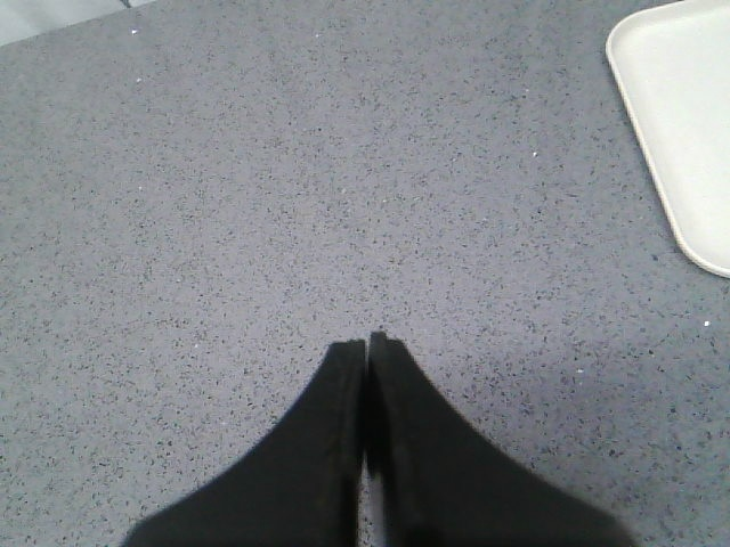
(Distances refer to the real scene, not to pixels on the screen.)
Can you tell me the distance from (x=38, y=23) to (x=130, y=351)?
0.45 m

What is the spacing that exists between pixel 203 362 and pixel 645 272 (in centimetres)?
29.9

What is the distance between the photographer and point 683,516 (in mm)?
285

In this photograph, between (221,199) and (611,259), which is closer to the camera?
(611,259)

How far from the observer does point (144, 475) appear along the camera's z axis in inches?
14.64

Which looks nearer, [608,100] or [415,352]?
[415,352]

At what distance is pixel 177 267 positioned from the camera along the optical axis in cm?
44.4

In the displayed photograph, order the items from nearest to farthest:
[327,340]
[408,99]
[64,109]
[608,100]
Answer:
[327,340] < [608,100] < [408,99] < [64,109]

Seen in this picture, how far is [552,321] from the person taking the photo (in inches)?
13.67

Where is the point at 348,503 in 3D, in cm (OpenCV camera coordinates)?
(-0.2, 3.4, 7.5)

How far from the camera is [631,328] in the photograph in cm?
33.3

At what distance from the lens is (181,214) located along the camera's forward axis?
468mm

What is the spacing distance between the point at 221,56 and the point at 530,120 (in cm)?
30.7

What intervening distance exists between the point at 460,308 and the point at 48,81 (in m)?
0.51

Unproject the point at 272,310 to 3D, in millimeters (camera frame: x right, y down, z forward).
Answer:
(-68, 45, 403)

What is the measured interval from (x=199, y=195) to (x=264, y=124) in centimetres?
8.4

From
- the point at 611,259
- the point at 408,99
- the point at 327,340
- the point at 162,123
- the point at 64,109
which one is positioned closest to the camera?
the point at 611,259

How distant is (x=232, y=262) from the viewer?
1.418 feet

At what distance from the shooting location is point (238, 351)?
0.40 m

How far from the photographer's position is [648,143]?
1.255ft

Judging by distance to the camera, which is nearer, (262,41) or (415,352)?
(415,352)

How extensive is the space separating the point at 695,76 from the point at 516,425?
0.904 feet

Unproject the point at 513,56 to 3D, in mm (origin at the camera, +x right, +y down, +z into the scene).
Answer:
(119, -154, 452)
